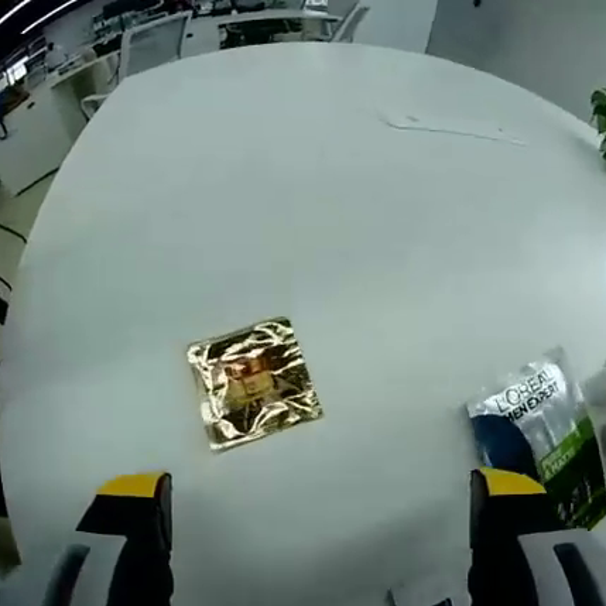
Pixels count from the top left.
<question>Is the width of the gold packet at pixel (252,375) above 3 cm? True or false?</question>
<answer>true</answer>
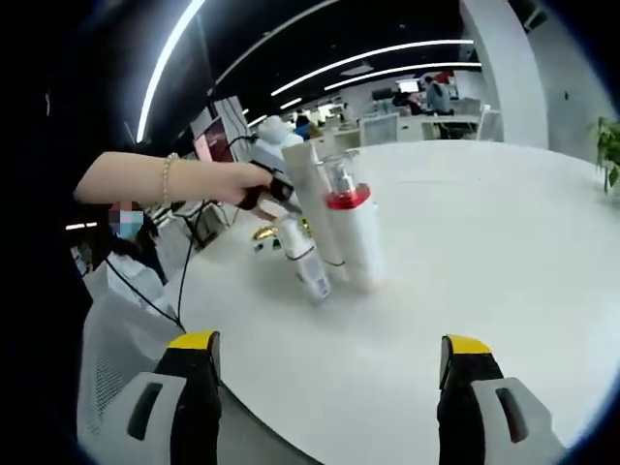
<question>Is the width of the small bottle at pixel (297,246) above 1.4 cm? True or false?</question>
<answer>true</answer>
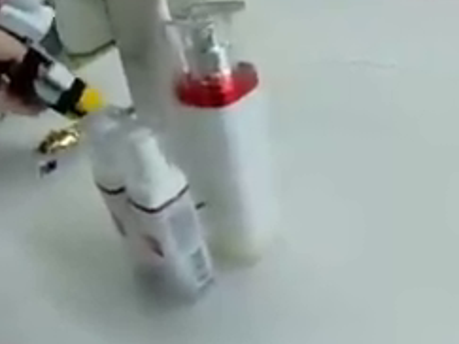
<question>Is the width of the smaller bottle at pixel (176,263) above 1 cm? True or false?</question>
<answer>true</answer>
